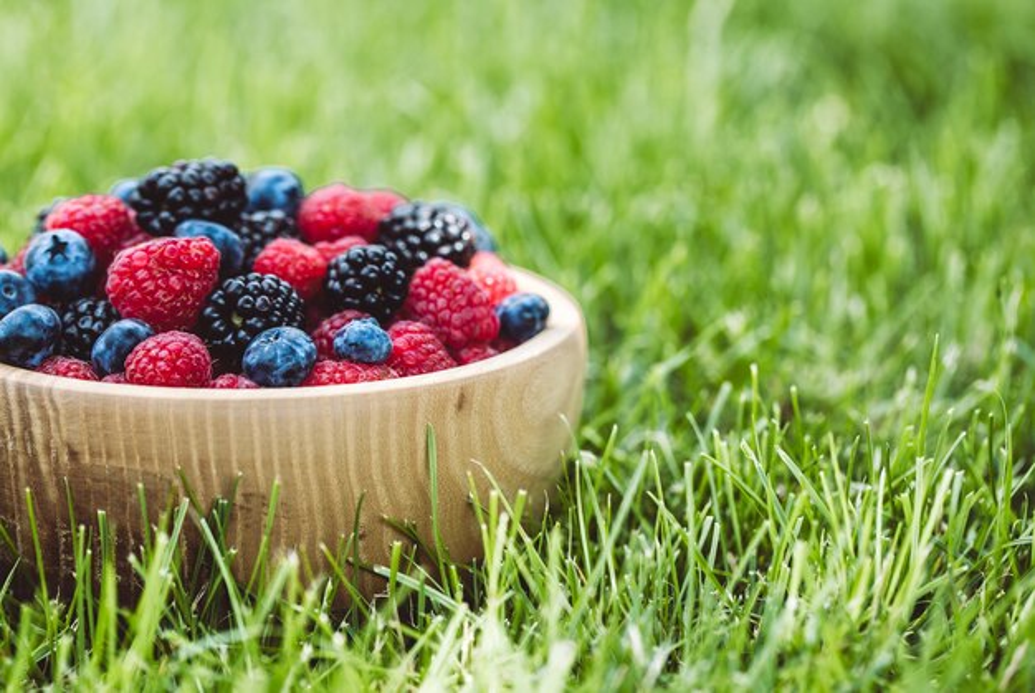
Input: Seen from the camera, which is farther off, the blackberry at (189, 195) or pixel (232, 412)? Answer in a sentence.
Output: Out of the blackberry at (189, 195) and pixel (232, 412), the one further from the camera is the blackberry at (189, 195).
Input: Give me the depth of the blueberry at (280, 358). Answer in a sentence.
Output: From where the picture was taken, the blueberry at (280, 358) is about 15.0 inches away.
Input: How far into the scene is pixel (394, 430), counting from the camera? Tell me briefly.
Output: The camera sees pixel (394, 430) at a depth of 14.9 inches.
